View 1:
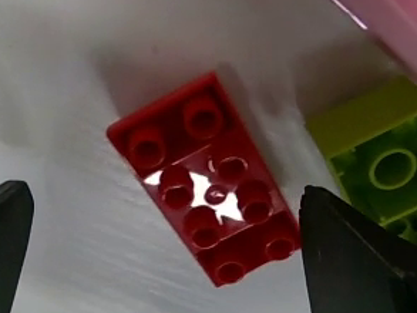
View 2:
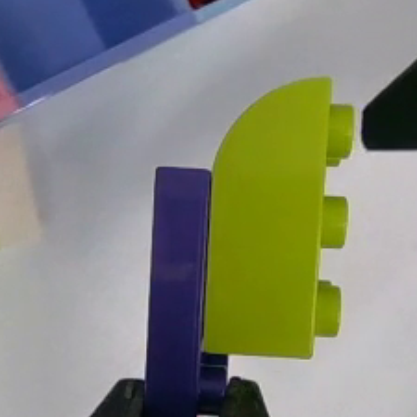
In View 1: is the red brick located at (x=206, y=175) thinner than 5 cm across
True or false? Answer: True
